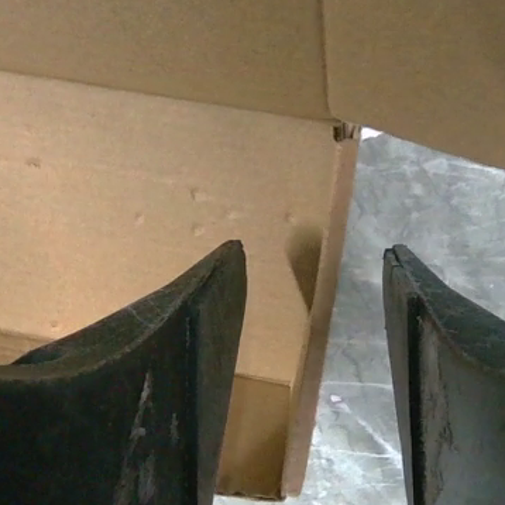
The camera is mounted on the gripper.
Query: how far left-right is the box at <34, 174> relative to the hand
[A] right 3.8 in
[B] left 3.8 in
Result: [B]
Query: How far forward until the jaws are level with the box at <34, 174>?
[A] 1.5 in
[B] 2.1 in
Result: [A]
